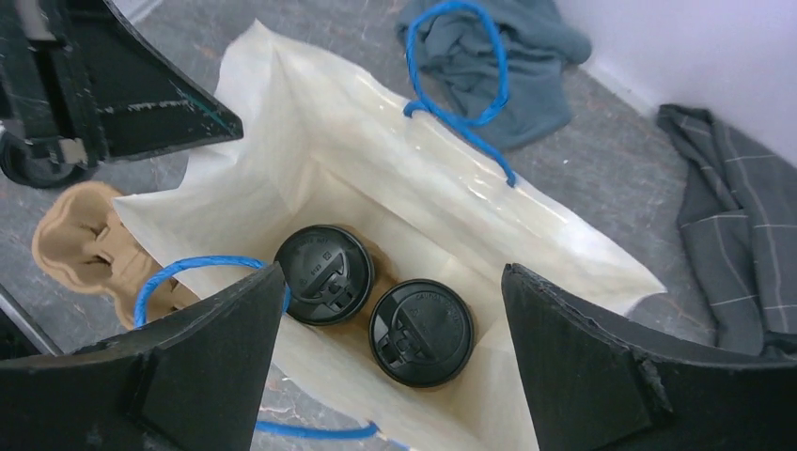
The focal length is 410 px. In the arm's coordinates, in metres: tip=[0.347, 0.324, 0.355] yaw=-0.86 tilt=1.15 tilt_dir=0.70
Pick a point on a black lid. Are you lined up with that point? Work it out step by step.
Black lid: at (422, 321)
Where the gripper would land, going straight down: (387, 308)
Error right in the image ≈ 0.030 m
Error up in the image ≈ -0.010 m
Image right, in the arm's axes = (cos(yaw), sin(yaw)) = (cos(-0.86), sin(-0.86)) = (0.652, -0.758)
Image up, in the arm's axes = (-sin(yaw), cos(yaw)) = (0.758, 0.652)
Move = error right × image right + error up × image up = 0.030 × (0.652, -0.758) + (-0.010) × (0.758, 0.652) = (0.012, -0.029) m
Target = tip + move = (0.347, 0.324) + (0.012, -0.029) = (0.359, 0.295) m
Distance to move = √(0.012² + (-0.029)²) = 0.031 m
Lined up (within 0.02 m)? 0.031 ≥ 0.02, so no
